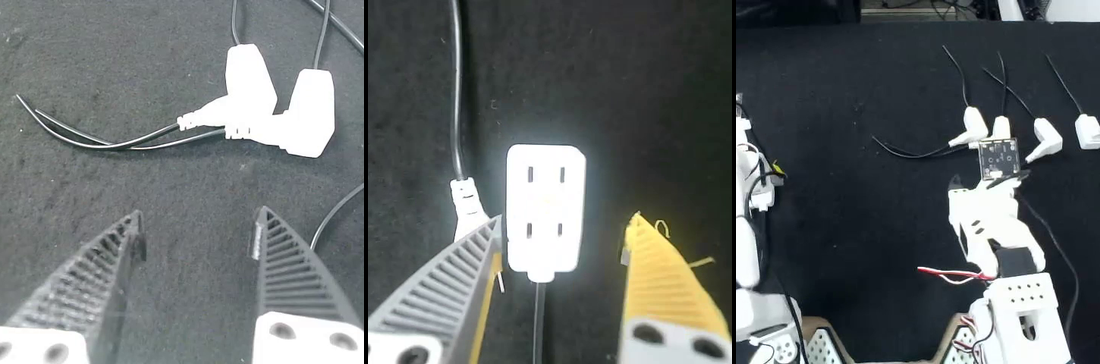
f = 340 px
How far does the white plugs near 250,76 lie from the point of view of this shot in centimeters? Roughly is fine. Digits only.
Answer: 21
What depth would a depth sensor at the camera report for pixel 250,105 in centimeters? Roughly is fine. Digits only.
Answer: 20
Find the distance between pixel 158,31 and the camera. Measure in centimeters. Roughly is fine. Digits only.
Answer: 26
